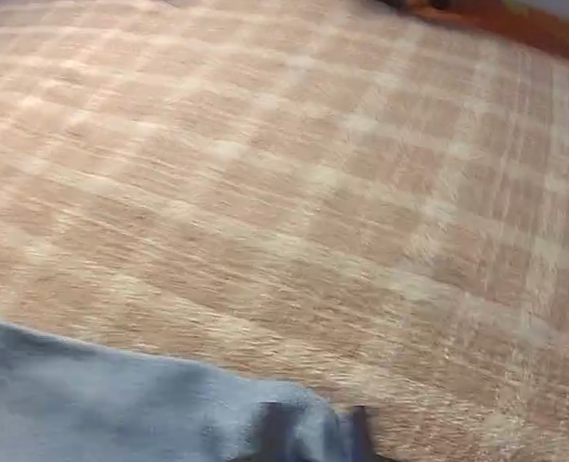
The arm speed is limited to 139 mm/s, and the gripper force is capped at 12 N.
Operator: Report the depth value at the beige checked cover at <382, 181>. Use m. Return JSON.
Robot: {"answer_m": 0.195}
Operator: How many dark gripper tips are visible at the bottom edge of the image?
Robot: Two
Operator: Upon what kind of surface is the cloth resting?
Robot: A checked fabric surface
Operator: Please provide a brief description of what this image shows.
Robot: The image shows a slightly blurred view of a large checked fabric surface, with a blue-grey cloth and dark gripper tips at the lower edge.
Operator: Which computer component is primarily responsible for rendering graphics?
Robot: The graphics processing unit (GPU)
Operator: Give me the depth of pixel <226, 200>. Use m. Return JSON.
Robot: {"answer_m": 0.192}
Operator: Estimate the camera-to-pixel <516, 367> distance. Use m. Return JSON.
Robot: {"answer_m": 0.139}
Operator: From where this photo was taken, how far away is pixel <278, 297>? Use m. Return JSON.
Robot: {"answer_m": 0.162}
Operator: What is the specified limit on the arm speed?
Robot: The arm speed is limited to 139 mm/s.
